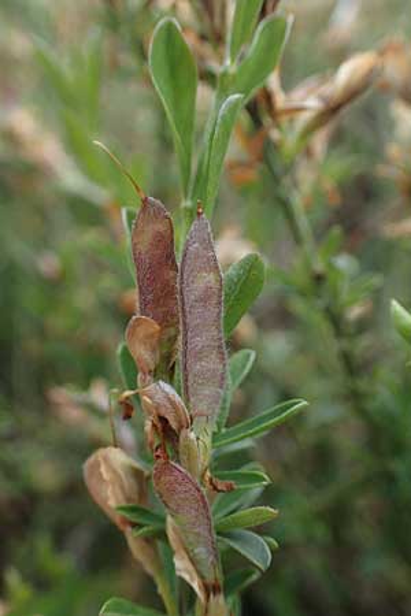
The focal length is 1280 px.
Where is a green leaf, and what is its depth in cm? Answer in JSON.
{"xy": [176, 88], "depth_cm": 13.8}
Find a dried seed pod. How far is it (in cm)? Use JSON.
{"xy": [202, 325], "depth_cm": 12.3}
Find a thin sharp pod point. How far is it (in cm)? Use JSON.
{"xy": [122, 170], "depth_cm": 12.9}
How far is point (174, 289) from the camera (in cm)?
12.6
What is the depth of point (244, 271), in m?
0.13
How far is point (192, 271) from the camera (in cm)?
12.3
